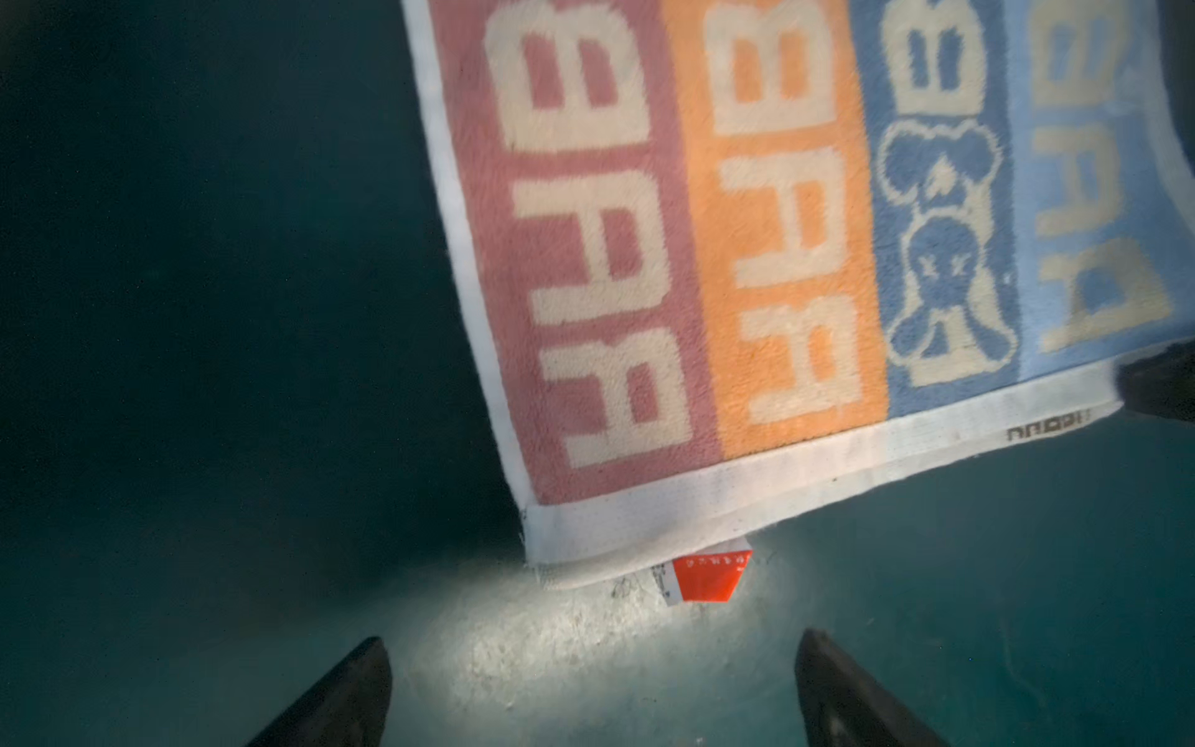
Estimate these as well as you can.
> Camera distance of the towel near (x=744, y=259), in centimetres? Answer in JSON.
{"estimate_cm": 12.6}
> Camera distance of the red tag near (x=708, y=576), in centimetres? Answer in JSON.
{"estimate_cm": 13.3}
> How wide is the red tag near (x=708, y=576) where the fingers would close on it, in centimetres? Answer in JSON.
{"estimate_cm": 1.6}
> What's the overall length of the red tag near (x=708, y=576), in centimetres? Answer in JSON.
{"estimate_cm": 2.9}
> how far is the towel near (x=744, y=259) from the red tag near (x=708, y=576) in real life
Measure in centimetres. Answer in JSON.
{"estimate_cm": 9.3}
